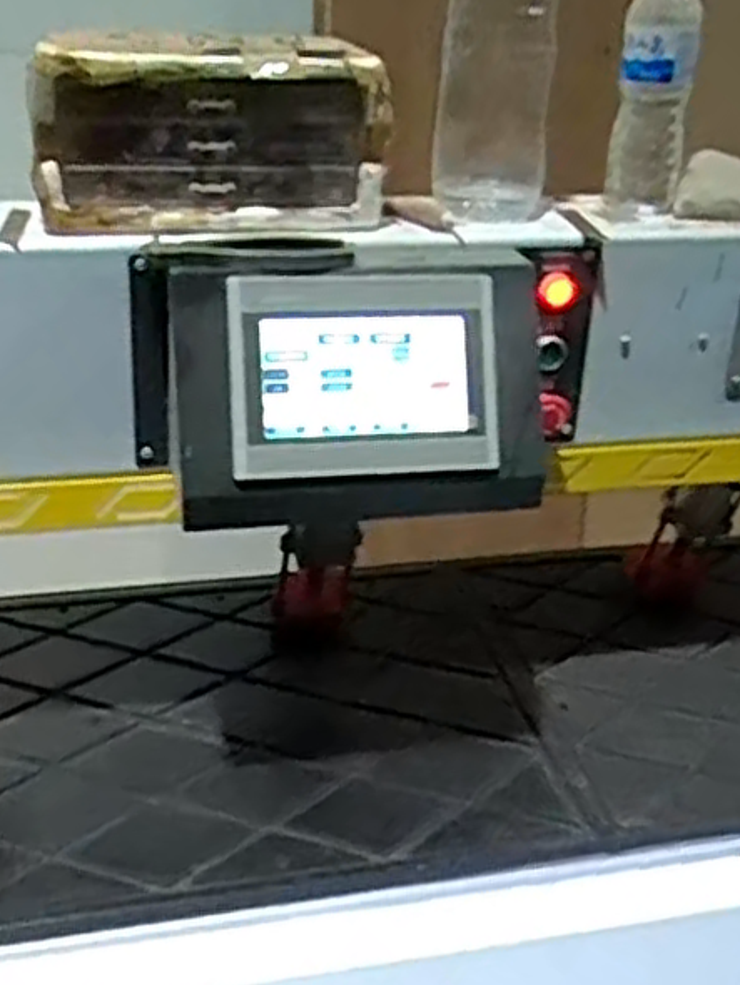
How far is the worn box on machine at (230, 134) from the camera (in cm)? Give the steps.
Opposite edges: (29, 124), (392, 124)
Physical size ≈ 28.5 cm
Apparent size = 392 − 29 = 363 px
Focal length ≈ 1110 px
Distance from the camera = focal length × physical size / apparent size = 1110 × 28.5 / 363 = 87.1 cm
